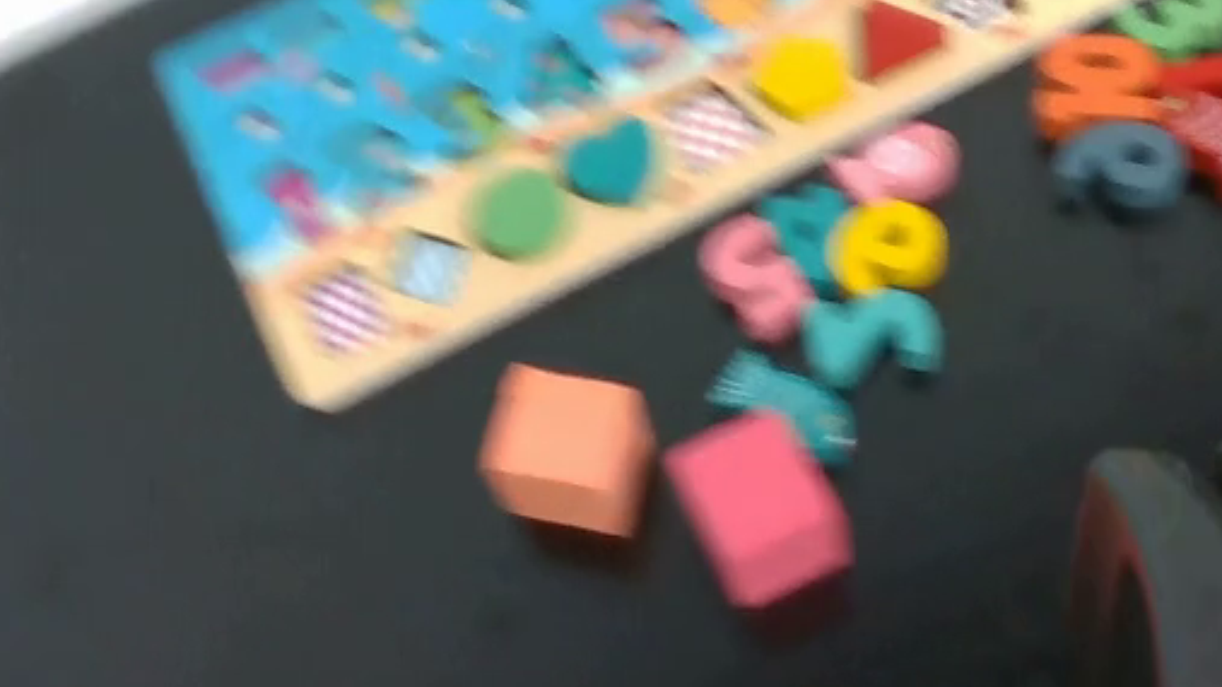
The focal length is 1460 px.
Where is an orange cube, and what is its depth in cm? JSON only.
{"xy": [565, 459], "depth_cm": 43.3}
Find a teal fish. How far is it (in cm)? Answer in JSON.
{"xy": [753, 384], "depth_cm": 46.1}
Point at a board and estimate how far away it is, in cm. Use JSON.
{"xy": [350, 109], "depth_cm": 56.1}
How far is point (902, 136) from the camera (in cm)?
51.0
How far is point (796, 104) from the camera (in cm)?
52.5
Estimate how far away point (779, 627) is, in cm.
42.5
